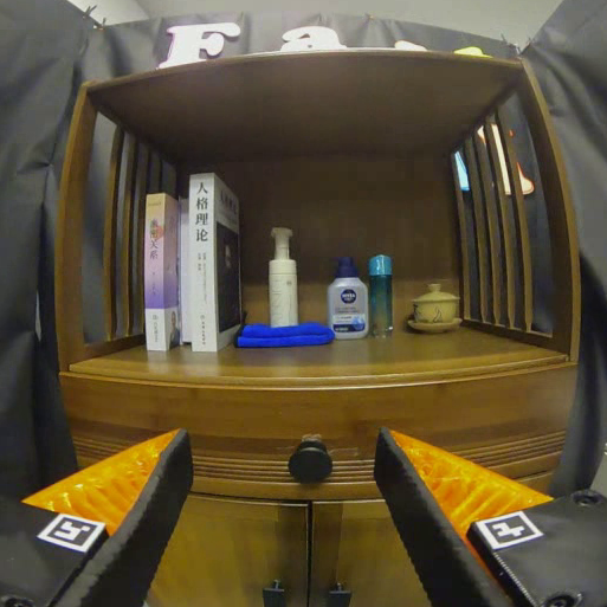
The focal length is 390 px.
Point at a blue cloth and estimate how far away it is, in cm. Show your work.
Location: (258, 335)
Opposite edges: (238, 335), (333, 335)
Span in pixels = 333 - 238 = 95 px
True span ≈ 12.9 cm
Distance from the camera = focal length · true span / span in pixels = 390 · 12.9 / 95 = 53.0 cm
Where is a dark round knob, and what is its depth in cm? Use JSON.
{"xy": [310, 465], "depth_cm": 27.8}
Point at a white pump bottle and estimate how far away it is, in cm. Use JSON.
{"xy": [284, 268], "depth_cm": 58.7}
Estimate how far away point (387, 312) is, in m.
0.58
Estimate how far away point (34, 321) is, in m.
0.76
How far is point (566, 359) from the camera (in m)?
0.31
